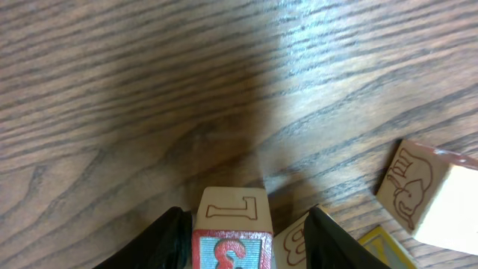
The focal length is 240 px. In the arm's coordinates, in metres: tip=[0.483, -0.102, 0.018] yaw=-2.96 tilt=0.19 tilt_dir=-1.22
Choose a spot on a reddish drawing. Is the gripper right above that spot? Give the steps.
Reddish drawing: at (412, 184)
Spot straight below the gripper: (237, 220)
Gap right in the image: about 0.068 m
Gap up in the image: about 0.015 m
Image right, in the arm's axes = (cos(yaw), sin(yaw)) = (cos(-2.96), sin(-2.96)) = (-0.984, -0.181)
Image up, in the arm's axes = (-sin(yaw), cos(yaw)) = (0.181, -0.984)
Move = gap right * image right + gap up * image up = 0.068 * (-0.984, -0.181) + 0.015 * (0.181, -0.984) = (-0.064, -0.027) m
New position = tip + move = (0.483, -0.102) + (-0.064, -0.027) = (0.419, -0.129) m
Length of the move = sqrt((-0.064)^2 + (-0.027)^2) = 0.069 m
Lined up (within 0.02 m)? 0.069 >= 0.02, so no
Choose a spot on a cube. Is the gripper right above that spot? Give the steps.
Cube: at (427, 195)
Spot straight below the gripper: (237, 220)
Gap right in the image: about 0.068 m
Gap up in the image: about 0.015 m
Image right, in the arm's axes = (cos(yaw), sin(yaw)) = (cos(-2.96), sin(-2.96)) = (-0.984, -0.181)
Image up, in the arm's axes = (-sin(yaw), cos(yaw)) = (0.181, -0.984)
Move = gap right * image right + gap up * image up = 0.068 * (-0.984, -0.181) + 0.015 * (0.181, -0.984) = (-0.064, -0.027) m
New position = tip + move = (0.483, -0.102) + (-0.064, -0.027) = (0.419, -0.129) m
Length of the move = sqrt((-0.064)^2 + (-0.027)^2) = 0.069 m
Lined up (within 0.02 m)? 0.069 >= 0.02, so no
